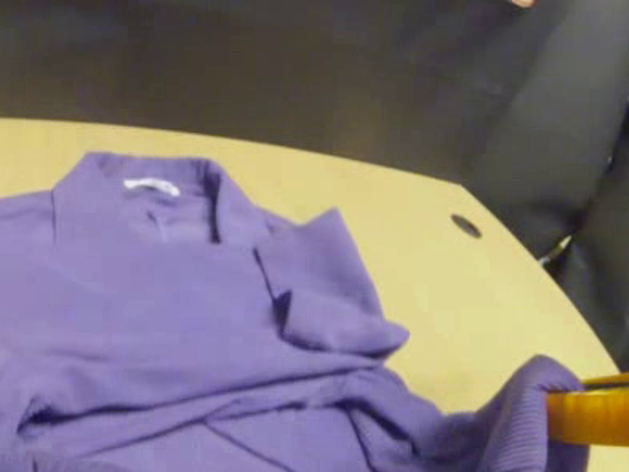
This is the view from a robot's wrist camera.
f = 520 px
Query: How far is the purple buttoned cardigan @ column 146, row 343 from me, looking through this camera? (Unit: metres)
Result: 0.290 metres.
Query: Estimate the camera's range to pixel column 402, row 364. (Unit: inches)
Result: 17.8 inches.
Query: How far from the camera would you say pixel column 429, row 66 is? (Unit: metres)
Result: 0.785 metres.
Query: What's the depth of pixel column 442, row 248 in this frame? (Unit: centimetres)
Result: 70.3 centimetres.
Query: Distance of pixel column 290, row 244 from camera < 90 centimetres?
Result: Yes.
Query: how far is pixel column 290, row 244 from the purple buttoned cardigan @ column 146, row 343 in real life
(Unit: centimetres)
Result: 18.4 centimetres.
